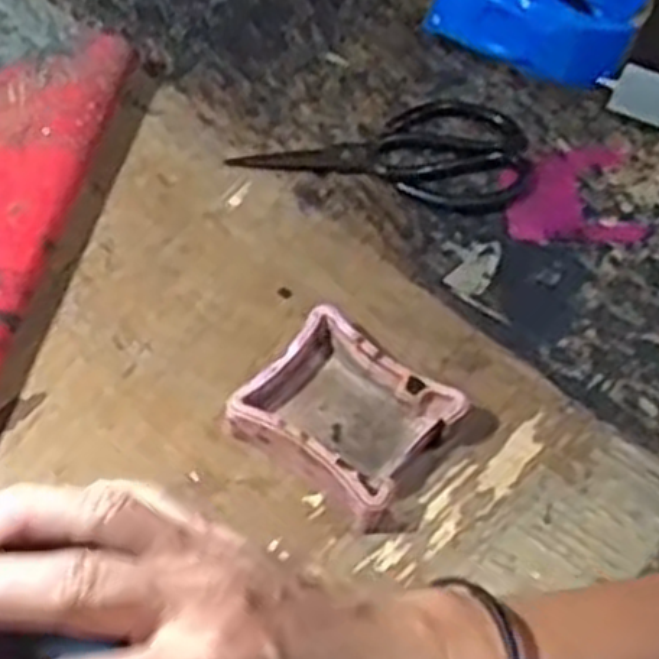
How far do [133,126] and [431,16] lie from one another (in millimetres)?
255

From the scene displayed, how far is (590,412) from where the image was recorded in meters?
0.77

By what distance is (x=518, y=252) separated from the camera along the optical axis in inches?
32.85

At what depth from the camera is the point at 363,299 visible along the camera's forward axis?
2.612ft

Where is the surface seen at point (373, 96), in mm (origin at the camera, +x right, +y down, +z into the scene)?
(30, -178, 896)

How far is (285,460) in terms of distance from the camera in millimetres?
699

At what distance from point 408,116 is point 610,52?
15.9cm

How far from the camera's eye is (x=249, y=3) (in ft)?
3.08

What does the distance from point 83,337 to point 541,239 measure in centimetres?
34.2

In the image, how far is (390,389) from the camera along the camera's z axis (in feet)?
2.42

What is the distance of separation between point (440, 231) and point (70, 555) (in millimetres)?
565

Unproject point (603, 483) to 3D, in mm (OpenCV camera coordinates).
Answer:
(173, 101, 739)

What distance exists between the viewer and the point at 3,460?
680 millimetres

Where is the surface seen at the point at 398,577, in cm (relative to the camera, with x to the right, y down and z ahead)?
(4.1, 15.1, 67.5)

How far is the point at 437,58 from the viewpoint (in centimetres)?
92.3

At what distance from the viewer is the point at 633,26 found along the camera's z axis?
896 mm

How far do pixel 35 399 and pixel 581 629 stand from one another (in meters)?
0.44

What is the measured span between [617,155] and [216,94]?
12.09 inches
